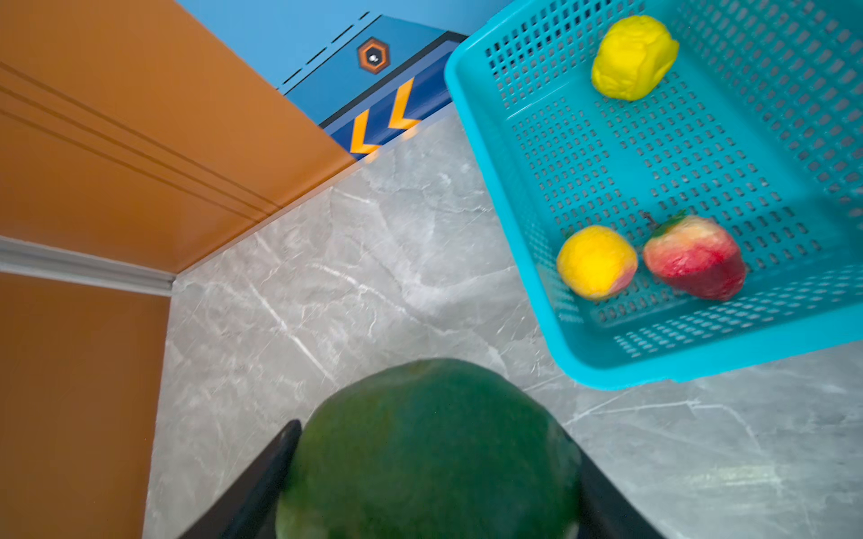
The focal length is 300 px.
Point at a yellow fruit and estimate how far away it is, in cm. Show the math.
Pixel: (636, 55)
Edges: (602, 40), (662, 76)
Apparent size = √((662 - 602)² + (76 - 40)²) = 70 px
Real size ≈ 7.0 cm
Depth = focal length × real size / apparent size = 300 × 7.0 / 70 = 30.0 cm
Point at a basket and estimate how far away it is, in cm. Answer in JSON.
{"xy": [738, 144], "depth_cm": 28.4}
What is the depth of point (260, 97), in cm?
42.6
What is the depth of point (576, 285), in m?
0.28
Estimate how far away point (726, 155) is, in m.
0.29
